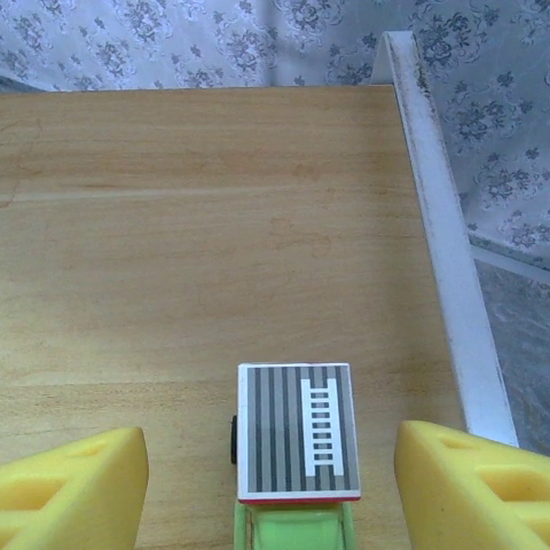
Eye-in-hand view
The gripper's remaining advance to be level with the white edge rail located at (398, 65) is 0.109 m.
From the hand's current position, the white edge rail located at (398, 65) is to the right.
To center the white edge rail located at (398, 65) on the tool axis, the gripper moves 0.047 m right and 0.072 m up.
